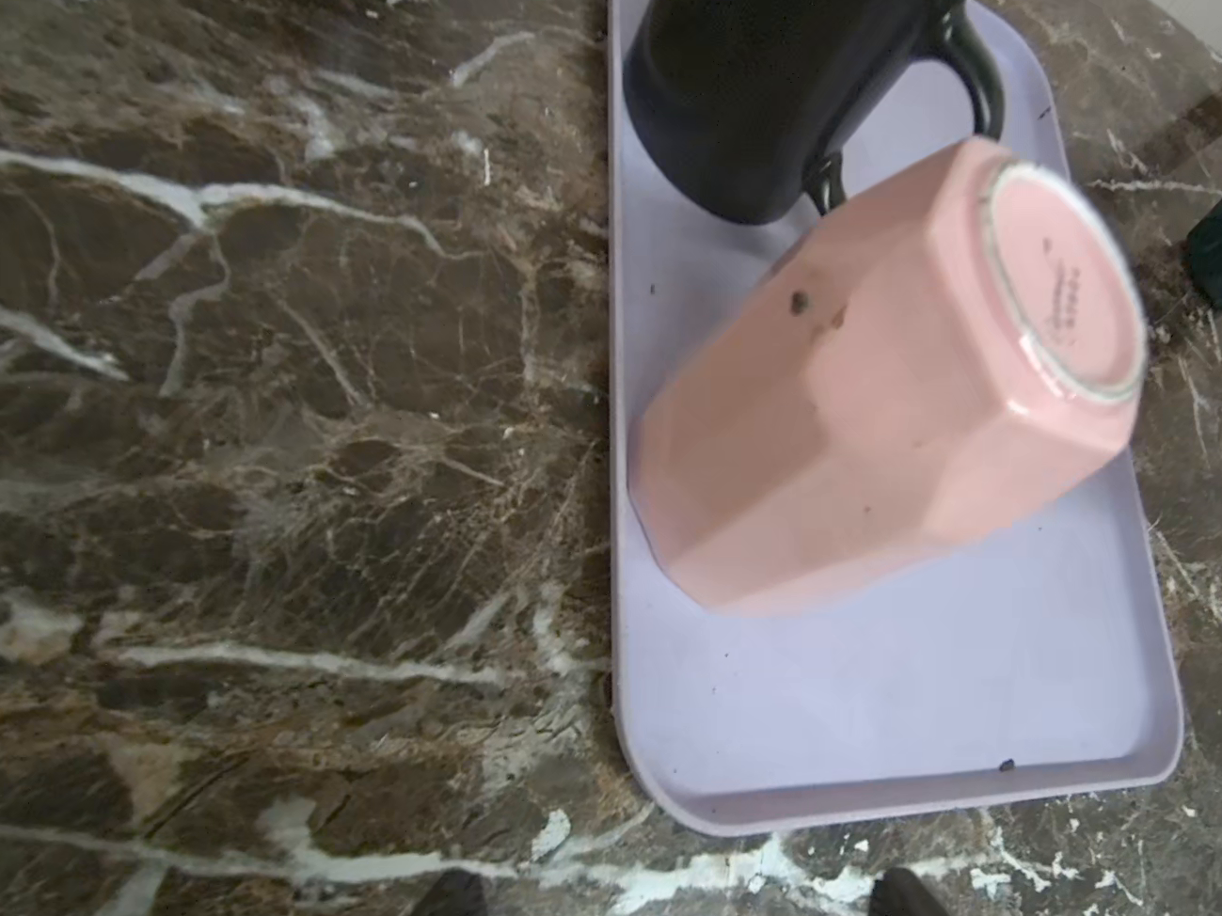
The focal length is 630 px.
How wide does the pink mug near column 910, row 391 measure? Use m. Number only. 0.068
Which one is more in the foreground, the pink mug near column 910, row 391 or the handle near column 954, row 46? pink mug
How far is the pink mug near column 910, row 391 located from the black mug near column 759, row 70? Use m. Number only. 0.129
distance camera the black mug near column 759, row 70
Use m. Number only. 0.186
